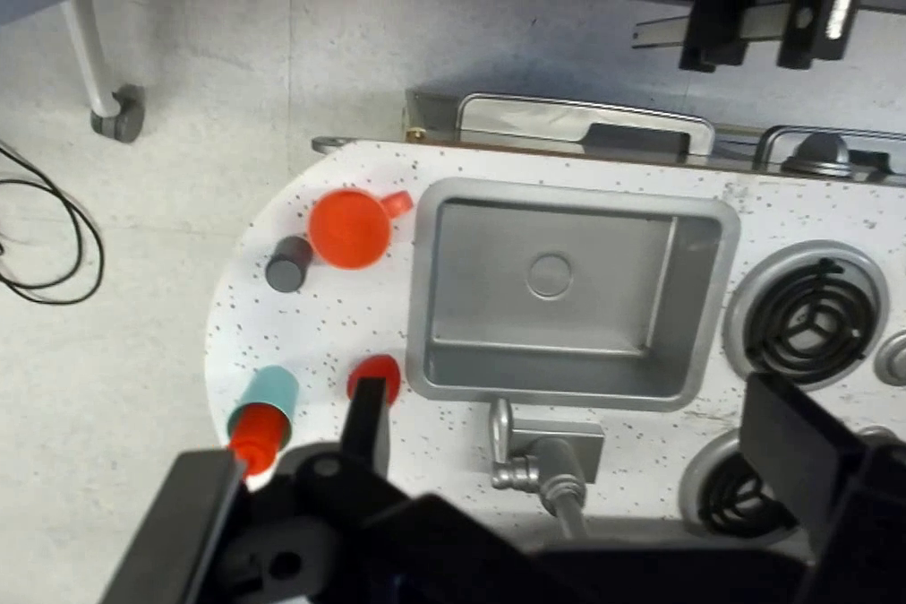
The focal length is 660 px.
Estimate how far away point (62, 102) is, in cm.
95.4
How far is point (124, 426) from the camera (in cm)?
115.1
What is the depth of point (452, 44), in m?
0.955
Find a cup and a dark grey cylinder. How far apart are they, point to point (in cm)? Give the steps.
Cup: at (352, 213), depth ≈ 44.7 cm
Dark grey cylinder: at (288, 263), depth ≈ 44.5 cm
Difference across the image ≈ 5.4 cm
Depth difference = 44.7 − 44.5 = 0.2 cm
Straight-line distance = √(difference across the image² + depth difference²) = √(5.4² + 0.2²) = 5.4 cm
